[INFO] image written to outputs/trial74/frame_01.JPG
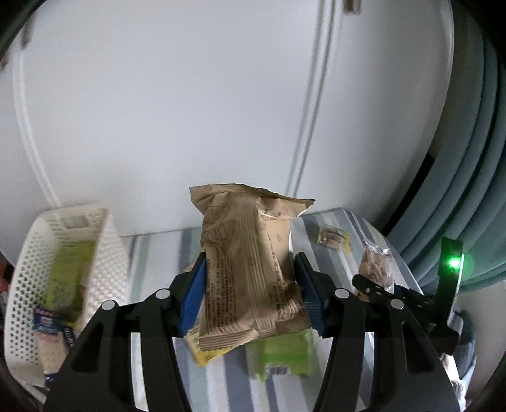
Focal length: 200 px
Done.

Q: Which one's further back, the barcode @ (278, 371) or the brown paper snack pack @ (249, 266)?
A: My answer is the barcode.
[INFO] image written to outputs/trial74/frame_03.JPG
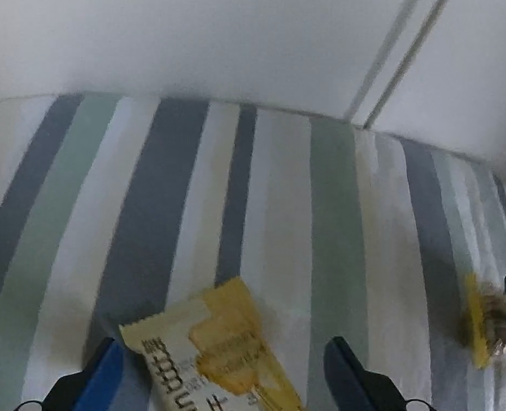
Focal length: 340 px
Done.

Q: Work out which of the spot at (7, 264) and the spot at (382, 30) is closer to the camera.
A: The spot at (7, 264) is nearer.
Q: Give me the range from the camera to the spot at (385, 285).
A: Its depth is about 5.3 inches.
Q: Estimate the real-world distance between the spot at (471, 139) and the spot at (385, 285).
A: I get 6.8 inches.
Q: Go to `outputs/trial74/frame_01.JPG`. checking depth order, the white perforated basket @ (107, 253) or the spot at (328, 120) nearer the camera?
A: I'd say the white perforated basket @ (107, 253).
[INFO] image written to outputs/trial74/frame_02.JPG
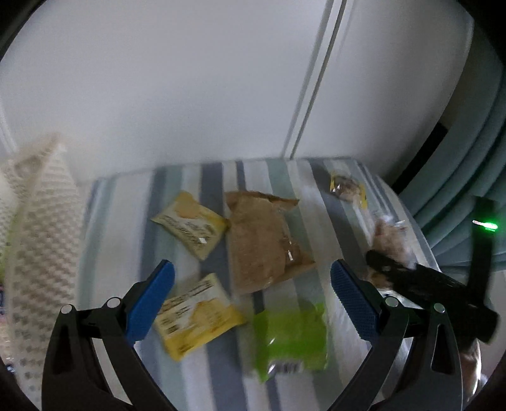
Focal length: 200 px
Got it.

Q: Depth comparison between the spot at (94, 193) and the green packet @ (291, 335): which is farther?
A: It's the spot at (94, 193).
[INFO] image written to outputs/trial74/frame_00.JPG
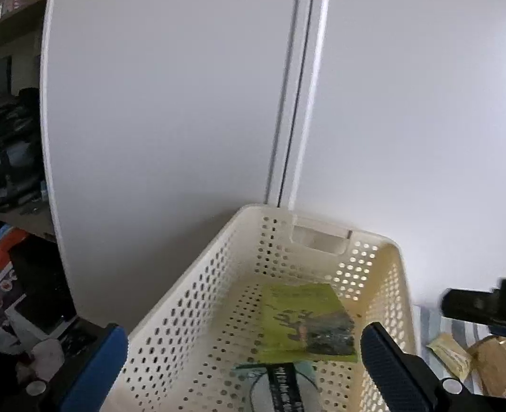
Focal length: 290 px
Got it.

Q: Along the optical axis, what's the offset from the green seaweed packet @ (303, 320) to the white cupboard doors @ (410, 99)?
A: Roughly 1.5 inches farther from the camera.
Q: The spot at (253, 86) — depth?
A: Somewhere near 12.7 inches.
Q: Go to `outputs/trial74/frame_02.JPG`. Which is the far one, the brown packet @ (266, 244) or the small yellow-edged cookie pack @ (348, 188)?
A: The small yellow-edged cookie pack, it's more distant.
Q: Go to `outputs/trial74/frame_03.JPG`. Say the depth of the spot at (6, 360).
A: The spot at (6, 360) sits about 3.3 inches away.
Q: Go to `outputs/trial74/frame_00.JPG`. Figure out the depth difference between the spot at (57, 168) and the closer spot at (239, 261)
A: The gap is 4.2 inches.
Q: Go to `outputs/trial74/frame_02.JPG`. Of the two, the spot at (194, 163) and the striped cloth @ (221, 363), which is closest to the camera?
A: the striped cloth @ (221, 363)
